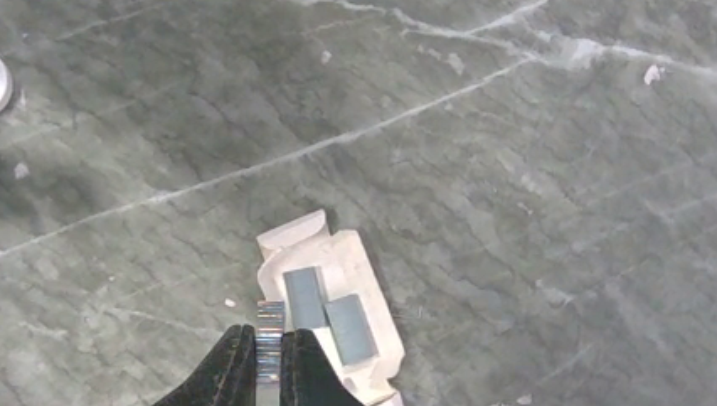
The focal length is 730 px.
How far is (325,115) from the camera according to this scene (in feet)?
1.00

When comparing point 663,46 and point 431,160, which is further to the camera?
point 663,46

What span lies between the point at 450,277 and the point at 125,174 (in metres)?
0.14

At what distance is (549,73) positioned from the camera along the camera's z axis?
12.63 inches

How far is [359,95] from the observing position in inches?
12.09

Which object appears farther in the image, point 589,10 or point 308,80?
point 589,10

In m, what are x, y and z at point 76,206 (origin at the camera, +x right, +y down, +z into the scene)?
(-0.113, 0.001, 0.285)

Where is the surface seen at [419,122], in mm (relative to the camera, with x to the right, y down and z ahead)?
(25, -33, 310)

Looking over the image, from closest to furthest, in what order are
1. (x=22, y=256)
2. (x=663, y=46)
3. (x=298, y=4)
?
1. (x=22, y=256)
2. (x=298, y=4)
3. (x=663, y=46)

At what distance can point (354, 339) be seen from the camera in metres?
0.29

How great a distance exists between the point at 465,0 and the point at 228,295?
0.16 metres

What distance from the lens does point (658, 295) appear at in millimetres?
320

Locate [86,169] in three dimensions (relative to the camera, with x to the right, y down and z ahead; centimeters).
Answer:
(-10.9, -1.4, 28.7)

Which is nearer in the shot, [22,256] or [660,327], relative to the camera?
[22,256]

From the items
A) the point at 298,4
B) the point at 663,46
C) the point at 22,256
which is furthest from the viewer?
the point at 663,46

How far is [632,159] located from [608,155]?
0.035 feet

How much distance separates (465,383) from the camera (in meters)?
0.30

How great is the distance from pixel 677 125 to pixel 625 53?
3.8 cm

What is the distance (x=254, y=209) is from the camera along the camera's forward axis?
11.66 inches

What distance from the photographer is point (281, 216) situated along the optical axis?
298 mm

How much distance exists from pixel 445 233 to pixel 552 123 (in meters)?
0.07

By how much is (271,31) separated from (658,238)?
18.6cm

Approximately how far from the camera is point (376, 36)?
1.018 feet
